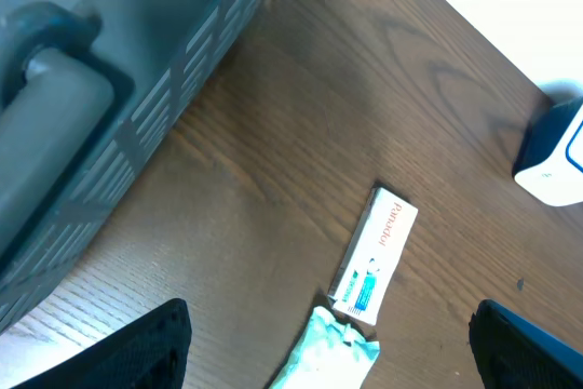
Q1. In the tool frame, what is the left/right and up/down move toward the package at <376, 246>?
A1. The gripper should go 4.9 cm right and 12.9 cm down.

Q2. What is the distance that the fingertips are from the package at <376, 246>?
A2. Something like 26.2 cm.

